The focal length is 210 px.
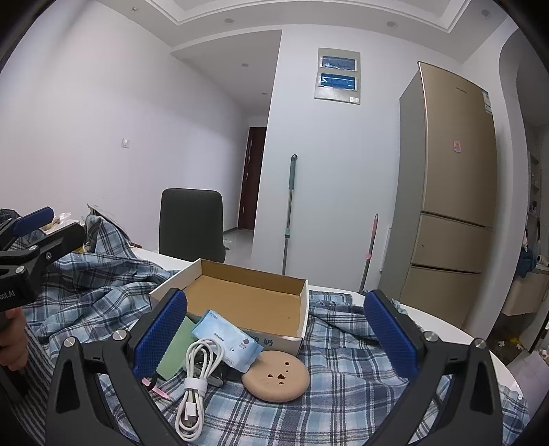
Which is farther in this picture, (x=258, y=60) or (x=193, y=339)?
(x=258, y=60)

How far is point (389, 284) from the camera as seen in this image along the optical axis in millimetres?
1101

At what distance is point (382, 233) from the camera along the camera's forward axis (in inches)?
51.81

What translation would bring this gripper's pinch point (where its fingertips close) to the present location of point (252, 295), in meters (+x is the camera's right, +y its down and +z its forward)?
(-0.043, 0.098, 0.280)

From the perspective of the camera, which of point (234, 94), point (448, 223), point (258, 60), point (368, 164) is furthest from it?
point (234, 94)

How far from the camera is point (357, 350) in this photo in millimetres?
272

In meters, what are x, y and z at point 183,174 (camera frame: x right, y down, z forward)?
(-1.155, -0.708, 2.472)

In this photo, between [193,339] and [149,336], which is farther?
[193,339]

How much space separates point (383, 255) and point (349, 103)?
1.098m

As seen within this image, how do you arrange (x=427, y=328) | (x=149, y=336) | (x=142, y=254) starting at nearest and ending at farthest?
(x=149, y=336) < (x=427, y=328) < (x=142, y=254)

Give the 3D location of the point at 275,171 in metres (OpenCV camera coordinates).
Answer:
(0.011, -0.406, 1.442)

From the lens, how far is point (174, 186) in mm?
2359

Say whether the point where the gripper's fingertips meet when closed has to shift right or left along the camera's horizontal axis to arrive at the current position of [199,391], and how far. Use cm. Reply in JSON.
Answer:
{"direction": "left", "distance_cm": 7.2}

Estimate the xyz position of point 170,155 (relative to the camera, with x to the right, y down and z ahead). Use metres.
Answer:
(-1.198, -0.854, 2.131)

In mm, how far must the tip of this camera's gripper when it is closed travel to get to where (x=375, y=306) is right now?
62

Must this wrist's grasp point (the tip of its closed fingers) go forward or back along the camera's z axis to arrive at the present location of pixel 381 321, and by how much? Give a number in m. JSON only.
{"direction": "back", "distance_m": 0.045}

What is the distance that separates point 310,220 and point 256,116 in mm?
3505

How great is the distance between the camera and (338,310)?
0.374 metres

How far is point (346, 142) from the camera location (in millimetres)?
1288

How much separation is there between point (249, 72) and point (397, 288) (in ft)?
9.345

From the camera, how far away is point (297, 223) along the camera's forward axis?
4.771ft

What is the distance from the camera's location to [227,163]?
3.584 m

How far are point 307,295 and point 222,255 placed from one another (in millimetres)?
1058

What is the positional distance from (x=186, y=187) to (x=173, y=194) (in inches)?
67.82

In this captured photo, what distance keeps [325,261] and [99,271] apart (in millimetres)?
1350

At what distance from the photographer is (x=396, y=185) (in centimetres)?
124.0

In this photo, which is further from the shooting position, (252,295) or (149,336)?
(252,295)
